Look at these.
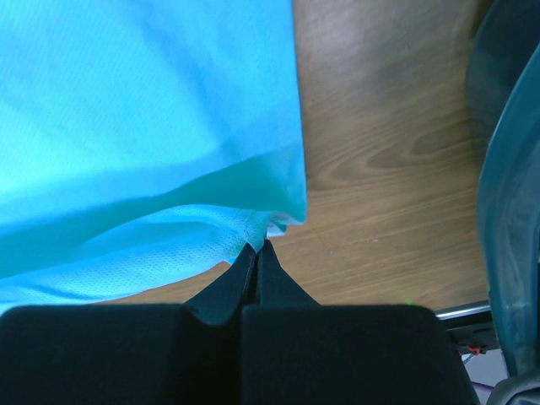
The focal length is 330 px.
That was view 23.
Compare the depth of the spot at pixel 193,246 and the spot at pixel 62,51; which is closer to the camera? the spot at pixel 62,51
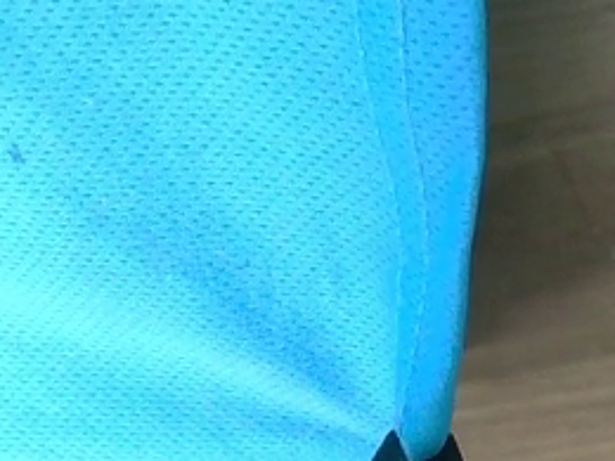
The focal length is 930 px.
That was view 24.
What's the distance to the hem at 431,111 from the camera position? 121 mm
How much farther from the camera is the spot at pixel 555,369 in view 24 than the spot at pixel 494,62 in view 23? 37 mm
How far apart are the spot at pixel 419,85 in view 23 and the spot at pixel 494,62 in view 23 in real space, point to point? 30 mm
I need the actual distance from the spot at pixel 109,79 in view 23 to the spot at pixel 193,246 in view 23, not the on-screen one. 84 mm
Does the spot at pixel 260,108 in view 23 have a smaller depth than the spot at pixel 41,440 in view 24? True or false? true
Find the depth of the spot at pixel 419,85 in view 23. 150 mm
